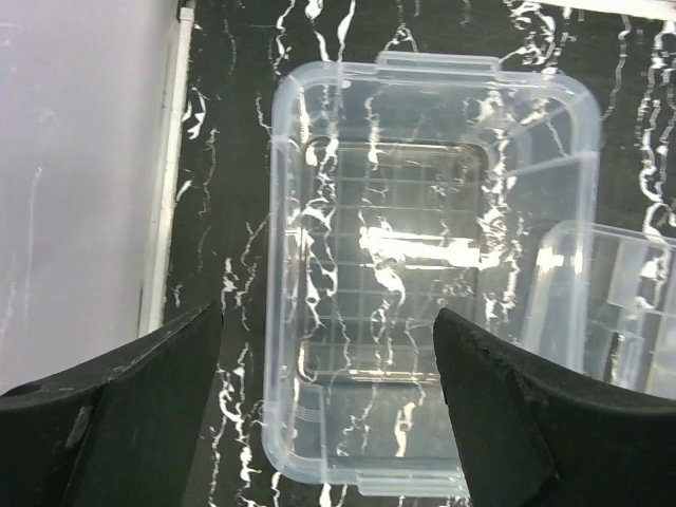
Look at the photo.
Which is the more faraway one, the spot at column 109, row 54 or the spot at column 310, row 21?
The spot at column 310, row 21
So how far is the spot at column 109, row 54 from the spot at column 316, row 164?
15.5 cm
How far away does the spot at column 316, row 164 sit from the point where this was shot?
32.7 cm
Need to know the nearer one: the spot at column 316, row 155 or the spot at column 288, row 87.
The spot at column 288, row 87
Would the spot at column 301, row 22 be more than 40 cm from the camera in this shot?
No
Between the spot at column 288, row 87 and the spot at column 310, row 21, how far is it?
15.2 cm
